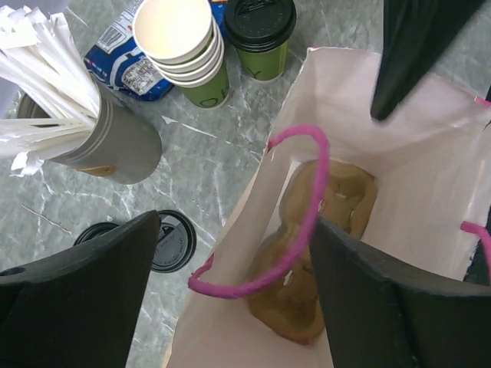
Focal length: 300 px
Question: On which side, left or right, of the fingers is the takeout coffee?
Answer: Right

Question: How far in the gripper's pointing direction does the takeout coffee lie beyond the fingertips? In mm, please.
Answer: 276 millimetres

